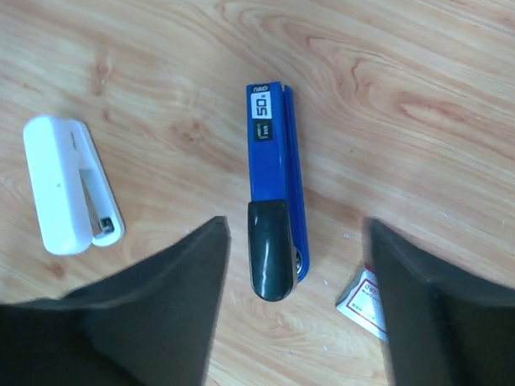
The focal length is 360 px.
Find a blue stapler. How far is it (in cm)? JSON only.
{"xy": [280, 260], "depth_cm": 22.1}
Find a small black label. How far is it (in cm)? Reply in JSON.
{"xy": [262, 124], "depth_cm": 23.8}
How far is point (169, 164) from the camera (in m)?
0.290
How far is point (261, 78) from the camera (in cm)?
27.6
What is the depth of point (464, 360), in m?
0.063
